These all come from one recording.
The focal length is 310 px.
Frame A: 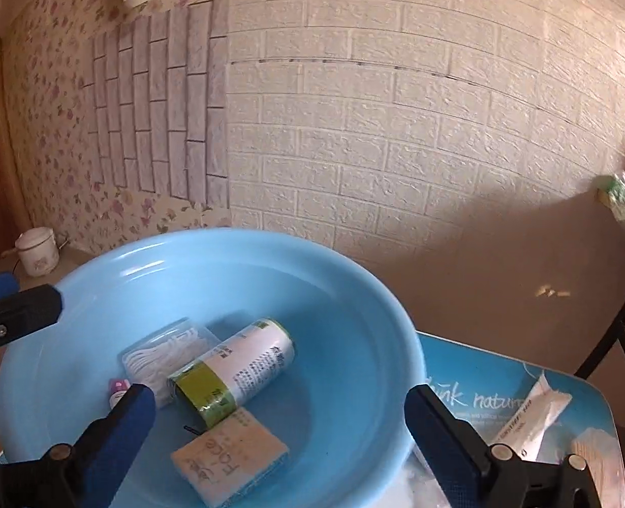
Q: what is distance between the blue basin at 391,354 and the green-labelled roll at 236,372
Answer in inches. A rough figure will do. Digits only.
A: 4
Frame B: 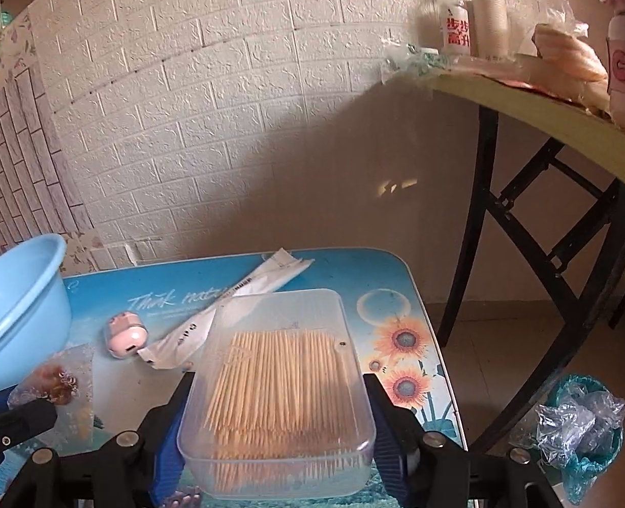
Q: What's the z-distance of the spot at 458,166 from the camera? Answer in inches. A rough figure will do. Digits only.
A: 27
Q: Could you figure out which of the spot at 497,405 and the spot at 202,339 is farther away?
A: spot at 497,405
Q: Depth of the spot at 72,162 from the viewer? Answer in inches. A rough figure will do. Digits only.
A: 27
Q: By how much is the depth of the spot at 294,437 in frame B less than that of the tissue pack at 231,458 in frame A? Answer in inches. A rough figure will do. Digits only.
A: 3
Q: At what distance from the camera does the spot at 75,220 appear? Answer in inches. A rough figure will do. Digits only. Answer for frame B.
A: 31
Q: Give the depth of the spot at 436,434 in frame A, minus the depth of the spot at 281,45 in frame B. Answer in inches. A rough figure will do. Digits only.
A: -18
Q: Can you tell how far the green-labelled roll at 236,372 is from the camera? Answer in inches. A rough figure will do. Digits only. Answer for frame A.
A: 8
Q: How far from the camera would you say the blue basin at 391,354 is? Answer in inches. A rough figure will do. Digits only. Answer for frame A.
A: 7
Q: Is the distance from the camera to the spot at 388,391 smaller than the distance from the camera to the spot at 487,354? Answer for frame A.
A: yes
